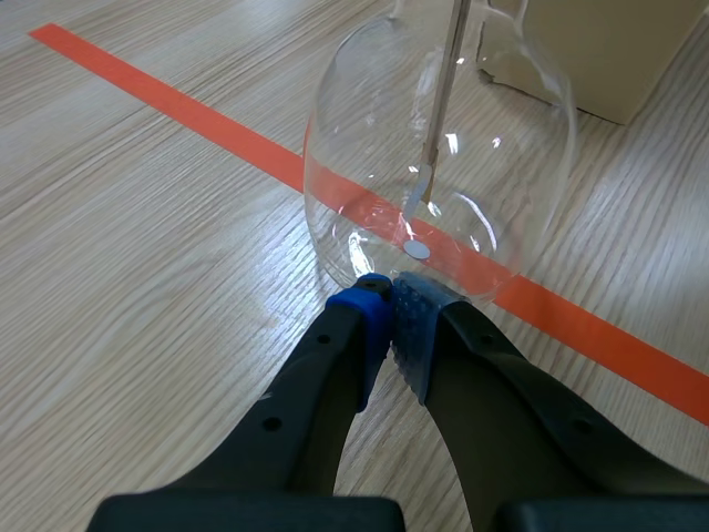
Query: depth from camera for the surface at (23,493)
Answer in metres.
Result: Looks like 0.14 m.
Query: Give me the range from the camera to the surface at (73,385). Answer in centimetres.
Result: It's about 16 cm away.
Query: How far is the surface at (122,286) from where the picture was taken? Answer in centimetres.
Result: Estimated at 19 cm.
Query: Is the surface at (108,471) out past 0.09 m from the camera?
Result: Yes.
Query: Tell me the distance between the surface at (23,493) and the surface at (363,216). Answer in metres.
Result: Straight line: 0.16 m.
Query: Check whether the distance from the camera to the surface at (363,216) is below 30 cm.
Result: Yes.
